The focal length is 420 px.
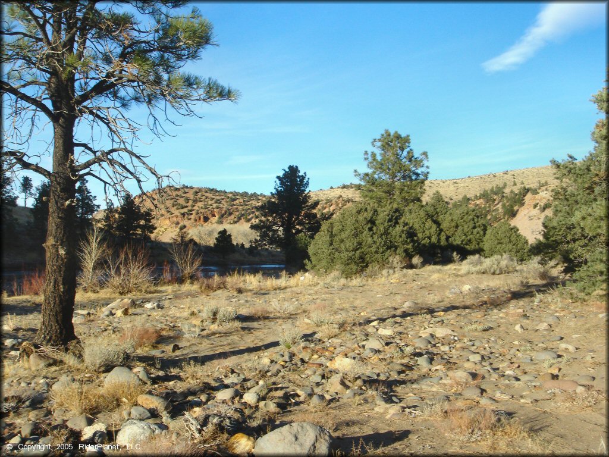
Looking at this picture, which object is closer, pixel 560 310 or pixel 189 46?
pixel 189 46

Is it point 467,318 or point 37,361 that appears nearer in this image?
point 37,361

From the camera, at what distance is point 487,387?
5.45m

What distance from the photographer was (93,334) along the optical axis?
7.83 metres

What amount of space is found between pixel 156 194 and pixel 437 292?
8.96 meters

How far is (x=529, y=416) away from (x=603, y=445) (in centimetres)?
98

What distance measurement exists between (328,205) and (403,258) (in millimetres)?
42591

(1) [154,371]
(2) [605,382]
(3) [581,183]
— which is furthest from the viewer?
(3) [581,183]

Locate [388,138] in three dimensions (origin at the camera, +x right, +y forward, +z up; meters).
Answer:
(6.08, 30.70, 6.55)

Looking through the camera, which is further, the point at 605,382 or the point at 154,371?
the point at 154,371

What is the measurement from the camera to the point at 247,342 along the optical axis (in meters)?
7.88

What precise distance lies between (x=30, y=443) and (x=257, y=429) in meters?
2.10

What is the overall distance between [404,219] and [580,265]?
44.5 ft

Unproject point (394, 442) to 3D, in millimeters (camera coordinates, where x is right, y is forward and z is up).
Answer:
(859, 4023, -2037)

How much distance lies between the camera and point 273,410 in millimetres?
4785

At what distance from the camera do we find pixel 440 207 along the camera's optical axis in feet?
92.5

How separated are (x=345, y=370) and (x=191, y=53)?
5.66 m

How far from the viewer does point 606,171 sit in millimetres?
8258

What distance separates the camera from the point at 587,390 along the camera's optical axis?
4938 mm

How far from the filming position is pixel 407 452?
3.81 m

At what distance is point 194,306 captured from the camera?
11.4 m

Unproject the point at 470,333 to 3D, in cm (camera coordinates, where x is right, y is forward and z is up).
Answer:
(311, 790, -196)

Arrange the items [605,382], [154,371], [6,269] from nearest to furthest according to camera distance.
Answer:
1. [605,382]
2. [154,371]
3. [6,269]
